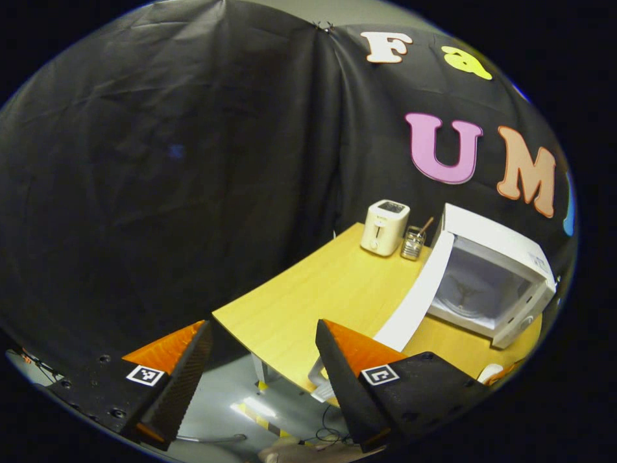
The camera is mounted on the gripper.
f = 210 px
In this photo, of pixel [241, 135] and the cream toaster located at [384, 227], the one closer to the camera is pixel [241, 135].
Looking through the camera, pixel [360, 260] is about 66.5cm away.
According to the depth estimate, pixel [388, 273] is 60.4cm from the camera.
